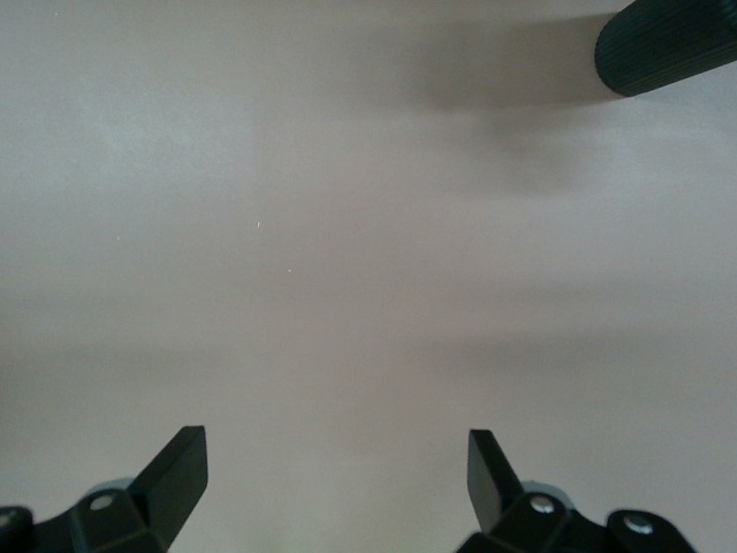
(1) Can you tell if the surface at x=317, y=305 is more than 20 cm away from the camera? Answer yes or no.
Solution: Yes
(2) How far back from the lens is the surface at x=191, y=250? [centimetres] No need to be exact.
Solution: Its depth is about 55 cm.
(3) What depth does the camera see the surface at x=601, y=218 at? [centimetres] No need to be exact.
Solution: I'd estimate 55 cm.
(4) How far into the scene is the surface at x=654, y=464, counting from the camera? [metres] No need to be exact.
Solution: It's about 0.62 m away.
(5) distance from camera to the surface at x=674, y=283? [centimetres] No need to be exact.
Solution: It's 57 cm away.
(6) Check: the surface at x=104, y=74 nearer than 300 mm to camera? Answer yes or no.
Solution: No
